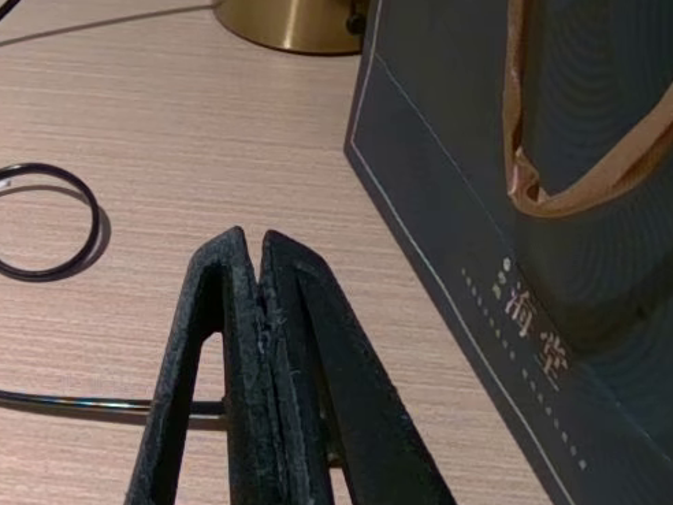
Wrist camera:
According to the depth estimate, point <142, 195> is 38.7 centimetres from the camera.
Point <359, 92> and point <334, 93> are 7.0 centimetres apart.
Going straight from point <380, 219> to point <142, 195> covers 10.5 centimetres.
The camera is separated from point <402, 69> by 35.9 centimetres.
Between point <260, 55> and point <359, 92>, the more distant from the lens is point <260, 55>.
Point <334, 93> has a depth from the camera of 47.1 centimetres.
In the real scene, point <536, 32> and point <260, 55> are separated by 25.1 centimetres, point to point.
